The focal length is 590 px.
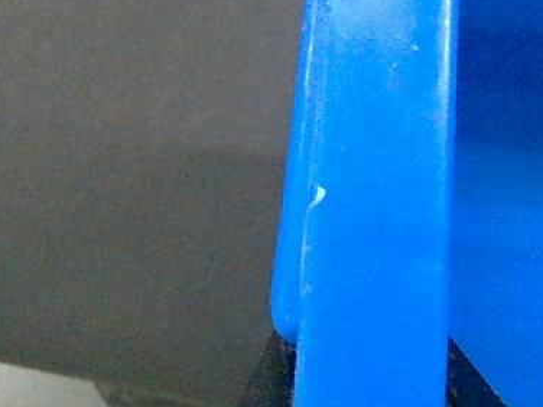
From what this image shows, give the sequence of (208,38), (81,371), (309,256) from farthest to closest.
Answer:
1. (208,38)
2. (81,371)
3. (309,256)

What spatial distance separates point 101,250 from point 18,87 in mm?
183

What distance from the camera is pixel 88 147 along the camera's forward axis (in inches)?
17.07

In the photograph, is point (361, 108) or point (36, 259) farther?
point (36, 259)

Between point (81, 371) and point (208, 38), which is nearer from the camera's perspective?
point (81, 371)

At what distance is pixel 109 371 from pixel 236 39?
0.275m

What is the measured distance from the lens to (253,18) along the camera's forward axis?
1.600 feet

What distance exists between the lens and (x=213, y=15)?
1.629ft

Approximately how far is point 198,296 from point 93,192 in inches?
4.50

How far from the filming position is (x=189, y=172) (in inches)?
16.13

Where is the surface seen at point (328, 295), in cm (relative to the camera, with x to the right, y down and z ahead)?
(0.6, 1.0, 6.3)

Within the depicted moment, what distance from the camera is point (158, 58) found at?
47.7 centimetres

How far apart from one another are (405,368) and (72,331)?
1.101ft

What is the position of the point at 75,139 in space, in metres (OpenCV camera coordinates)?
(-0.144, -0.048, 0.440)

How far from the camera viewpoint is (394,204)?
0.210 feet

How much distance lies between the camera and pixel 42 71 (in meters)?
0.484

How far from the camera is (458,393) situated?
3.01 inches

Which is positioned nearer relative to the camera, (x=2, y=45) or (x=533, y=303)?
(x=533, y=303)

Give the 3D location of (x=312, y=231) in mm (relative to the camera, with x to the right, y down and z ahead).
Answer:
(5, 3, 64)

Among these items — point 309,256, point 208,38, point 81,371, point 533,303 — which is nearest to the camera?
point 309,256

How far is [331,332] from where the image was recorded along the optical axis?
6.3cm

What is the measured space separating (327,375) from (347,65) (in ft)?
0.118
